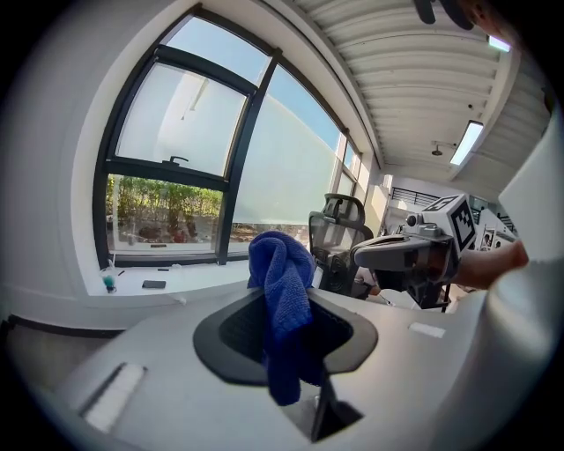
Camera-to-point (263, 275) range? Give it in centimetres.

10.2

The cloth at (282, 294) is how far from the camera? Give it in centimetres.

7.9

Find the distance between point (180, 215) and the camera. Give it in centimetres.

86.6

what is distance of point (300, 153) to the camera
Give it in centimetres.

147.1

